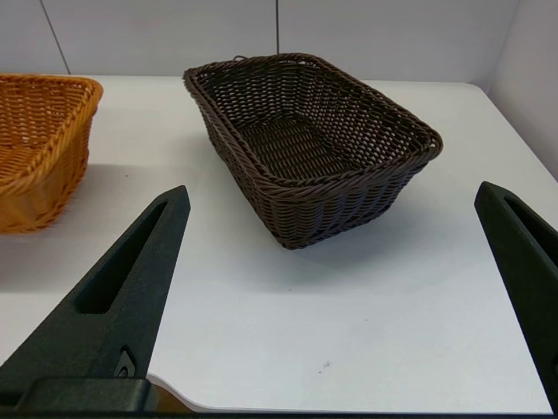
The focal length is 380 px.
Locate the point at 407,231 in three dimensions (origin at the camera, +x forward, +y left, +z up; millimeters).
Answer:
(426, -145, -25)

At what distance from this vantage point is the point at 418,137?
0.403m

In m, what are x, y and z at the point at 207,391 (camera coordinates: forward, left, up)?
(0.283, 0.055, -0.143)

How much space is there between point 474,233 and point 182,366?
34.3 cm

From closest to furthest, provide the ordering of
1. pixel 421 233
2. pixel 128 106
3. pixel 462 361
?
pixel 462 361 → pixel 421 233 → pixel 128 106

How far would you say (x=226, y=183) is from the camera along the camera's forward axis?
1.593ft

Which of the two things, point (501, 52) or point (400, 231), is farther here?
point (501, 52)

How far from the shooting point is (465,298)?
35.7 cm

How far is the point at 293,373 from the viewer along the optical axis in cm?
29.6

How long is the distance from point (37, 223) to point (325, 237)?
31.6 cm

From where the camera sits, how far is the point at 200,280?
36.7cm

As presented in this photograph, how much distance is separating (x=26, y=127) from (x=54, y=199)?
0.606 ft

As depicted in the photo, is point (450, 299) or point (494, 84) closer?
point (450, 299)

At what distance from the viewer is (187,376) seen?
0.956 ft

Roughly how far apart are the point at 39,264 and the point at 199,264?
0.172 meters

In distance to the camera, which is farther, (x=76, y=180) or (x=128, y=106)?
(x=128, y=106)

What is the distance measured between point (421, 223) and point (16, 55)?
32.73 inches

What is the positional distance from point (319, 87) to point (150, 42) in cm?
37.0

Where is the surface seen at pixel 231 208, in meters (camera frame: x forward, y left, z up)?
(0.450, 0.057, 0.001)

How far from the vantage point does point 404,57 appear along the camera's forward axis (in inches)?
27.78

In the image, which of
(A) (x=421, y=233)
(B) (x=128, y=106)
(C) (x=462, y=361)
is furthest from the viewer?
(B) (x=128, y=106)

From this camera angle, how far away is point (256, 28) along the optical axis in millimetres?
682

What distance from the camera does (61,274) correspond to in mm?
367
